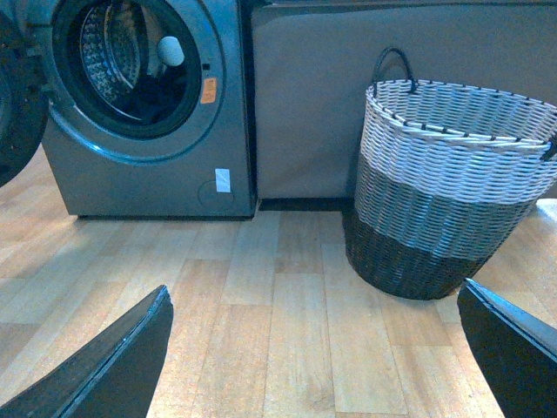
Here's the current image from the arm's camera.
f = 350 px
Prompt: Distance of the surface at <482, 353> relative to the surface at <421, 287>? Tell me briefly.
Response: That's roughly 77.6 cm.

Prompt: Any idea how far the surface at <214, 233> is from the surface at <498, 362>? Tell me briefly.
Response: It comes to 101.0 cm.

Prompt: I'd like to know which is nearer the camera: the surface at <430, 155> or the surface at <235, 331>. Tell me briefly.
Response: The surface at <430, 155>, by the look of it.

